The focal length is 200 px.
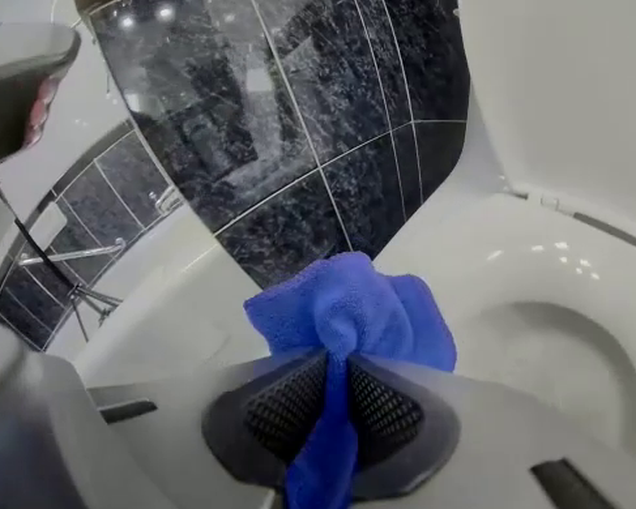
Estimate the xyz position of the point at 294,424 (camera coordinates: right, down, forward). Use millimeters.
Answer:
(-13, 81, 78)

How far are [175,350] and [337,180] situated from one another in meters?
0.499

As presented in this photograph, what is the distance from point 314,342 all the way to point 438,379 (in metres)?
0.070

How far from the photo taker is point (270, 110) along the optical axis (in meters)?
0.271

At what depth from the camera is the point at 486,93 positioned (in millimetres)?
125

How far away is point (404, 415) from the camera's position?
0.059 meters

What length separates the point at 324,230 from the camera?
1.410 feet

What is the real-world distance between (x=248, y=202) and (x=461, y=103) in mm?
507

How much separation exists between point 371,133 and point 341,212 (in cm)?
19.5

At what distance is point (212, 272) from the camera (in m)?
0.347

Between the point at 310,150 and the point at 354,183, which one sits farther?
the point at 354,183

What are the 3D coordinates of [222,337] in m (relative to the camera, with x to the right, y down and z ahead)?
(-0.215, 0.184, 0.408)

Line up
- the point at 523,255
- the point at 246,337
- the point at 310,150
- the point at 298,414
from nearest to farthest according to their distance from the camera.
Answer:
the point at 298,414 → the point at 523,255 → the point at 310,150 → the point at 246,337

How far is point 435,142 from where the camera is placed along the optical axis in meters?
0.438

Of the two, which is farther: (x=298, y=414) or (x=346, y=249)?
(x=346, y=249)

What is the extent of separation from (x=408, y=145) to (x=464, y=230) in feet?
1.442

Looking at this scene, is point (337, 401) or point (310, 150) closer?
point (337, 401)

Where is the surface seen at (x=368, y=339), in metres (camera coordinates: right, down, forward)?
(0.029, 0.050, 0.108)

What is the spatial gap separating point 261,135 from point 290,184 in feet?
0.321

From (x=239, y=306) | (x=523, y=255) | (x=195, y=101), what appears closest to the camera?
(x=523, y=255)

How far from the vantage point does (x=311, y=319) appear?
0.116 m

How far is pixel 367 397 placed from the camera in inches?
3.33

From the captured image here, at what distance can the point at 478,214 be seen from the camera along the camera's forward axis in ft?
0.522
